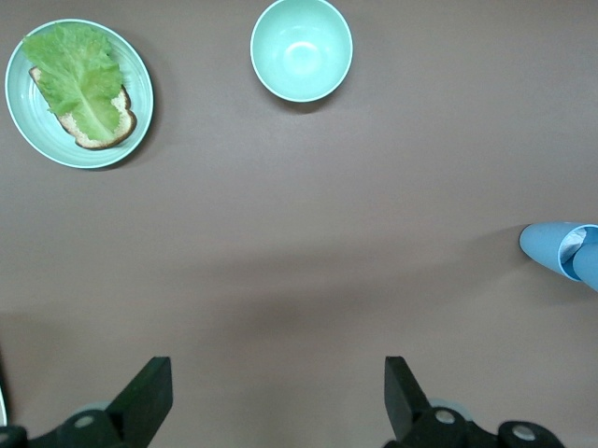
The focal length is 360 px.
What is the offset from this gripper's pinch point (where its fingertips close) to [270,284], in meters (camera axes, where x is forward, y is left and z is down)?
(0.414, 0.040, 0.027)

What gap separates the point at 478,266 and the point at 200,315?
45.8 cm

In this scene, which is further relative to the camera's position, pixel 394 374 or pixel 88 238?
pixel 88 238

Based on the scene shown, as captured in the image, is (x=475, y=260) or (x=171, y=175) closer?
(x=171, y=175)

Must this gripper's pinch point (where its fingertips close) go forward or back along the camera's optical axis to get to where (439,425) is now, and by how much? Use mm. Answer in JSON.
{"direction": "back", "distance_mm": 64}

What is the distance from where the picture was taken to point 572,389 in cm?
62.5

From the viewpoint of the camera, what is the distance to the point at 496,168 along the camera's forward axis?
562 mm

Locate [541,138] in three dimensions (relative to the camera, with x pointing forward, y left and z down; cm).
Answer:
(55.7, -37.2, -13.9)

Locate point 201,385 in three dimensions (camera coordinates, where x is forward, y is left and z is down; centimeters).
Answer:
(60.1, 16.8, 26.4)

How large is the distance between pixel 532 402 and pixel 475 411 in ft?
0.33

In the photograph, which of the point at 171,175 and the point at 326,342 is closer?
the point at 171,175

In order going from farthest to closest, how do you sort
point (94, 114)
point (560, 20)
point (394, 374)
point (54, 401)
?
point (54, 401)
point (560, 20)
point (94, 114)
point (394, 374)

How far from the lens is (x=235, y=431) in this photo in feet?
2.02

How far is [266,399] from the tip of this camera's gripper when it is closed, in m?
0.50

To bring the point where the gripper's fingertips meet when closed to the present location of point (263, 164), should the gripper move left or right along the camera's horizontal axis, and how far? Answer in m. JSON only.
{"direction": "left", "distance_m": 0.047}

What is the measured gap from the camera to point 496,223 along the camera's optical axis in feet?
1.89

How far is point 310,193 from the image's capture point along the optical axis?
1.831ft

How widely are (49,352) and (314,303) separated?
1.440 feet

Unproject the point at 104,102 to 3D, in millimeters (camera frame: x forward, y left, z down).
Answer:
(497, 274, -174)

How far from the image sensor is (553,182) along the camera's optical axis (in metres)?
0.57

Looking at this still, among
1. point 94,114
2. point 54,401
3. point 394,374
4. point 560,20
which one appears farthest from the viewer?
point 54,401

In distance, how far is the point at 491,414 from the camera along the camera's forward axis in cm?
62.7

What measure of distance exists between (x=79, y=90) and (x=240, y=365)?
47.4 centimetres

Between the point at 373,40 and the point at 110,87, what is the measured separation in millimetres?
380

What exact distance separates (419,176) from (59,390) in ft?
2.23

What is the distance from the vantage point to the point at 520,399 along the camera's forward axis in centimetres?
62.5

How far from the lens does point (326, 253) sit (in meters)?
0.57
